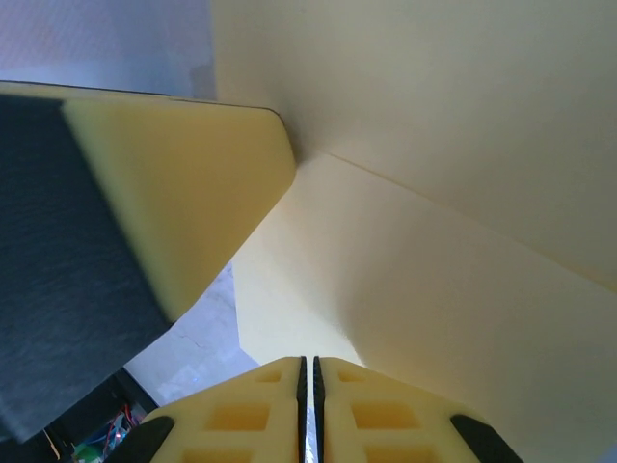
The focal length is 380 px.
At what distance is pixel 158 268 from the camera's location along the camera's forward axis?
54 millimetres

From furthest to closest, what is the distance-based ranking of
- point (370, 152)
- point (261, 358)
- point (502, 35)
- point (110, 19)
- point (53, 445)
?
point (53, 445), point (261, 358), point (110, 19), point (370, 152), point (502, 35)

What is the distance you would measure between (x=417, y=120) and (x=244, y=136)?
29mm

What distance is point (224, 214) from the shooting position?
6.3cm

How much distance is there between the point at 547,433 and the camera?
7.0cm

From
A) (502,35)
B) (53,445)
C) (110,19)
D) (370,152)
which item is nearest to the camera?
(502,35)

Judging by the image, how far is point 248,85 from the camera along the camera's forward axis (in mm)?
85

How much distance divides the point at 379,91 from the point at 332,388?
5.4cm

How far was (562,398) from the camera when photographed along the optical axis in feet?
0.214

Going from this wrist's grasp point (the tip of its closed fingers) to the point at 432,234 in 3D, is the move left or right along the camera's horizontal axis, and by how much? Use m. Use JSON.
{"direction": "right", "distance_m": 0.022}

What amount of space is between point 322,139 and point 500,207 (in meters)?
0.036

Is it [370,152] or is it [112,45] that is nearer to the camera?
[370,152]

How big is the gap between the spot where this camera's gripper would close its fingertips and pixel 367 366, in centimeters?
1.7

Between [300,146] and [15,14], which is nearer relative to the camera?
[300,146]

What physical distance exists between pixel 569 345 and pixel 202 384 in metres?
0.194

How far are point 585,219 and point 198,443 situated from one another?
2.51 inches

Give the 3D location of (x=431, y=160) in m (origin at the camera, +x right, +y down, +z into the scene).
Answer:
(0.021, -0.012, 0.063)

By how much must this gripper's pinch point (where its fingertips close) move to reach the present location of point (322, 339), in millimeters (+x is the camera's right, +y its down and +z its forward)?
(4, -5, 16)

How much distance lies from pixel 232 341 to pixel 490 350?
109 mm

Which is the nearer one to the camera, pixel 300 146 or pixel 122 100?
pixel 122 100

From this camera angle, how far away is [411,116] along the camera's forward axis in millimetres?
62

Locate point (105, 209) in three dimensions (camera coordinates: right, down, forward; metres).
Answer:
(-0.026, -0.003, 0.049)

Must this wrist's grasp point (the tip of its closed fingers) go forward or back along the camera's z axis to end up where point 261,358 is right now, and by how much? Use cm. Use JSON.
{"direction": "forward", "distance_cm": 5.1}

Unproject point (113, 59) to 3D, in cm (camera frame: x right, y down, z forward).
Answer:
(-6.2, -5.6, 12.2)

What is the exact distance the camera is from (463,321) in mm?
73

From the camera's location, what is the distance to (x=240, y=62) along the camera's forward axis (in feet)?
0.273

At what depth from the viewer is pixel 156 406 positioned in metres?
0.354
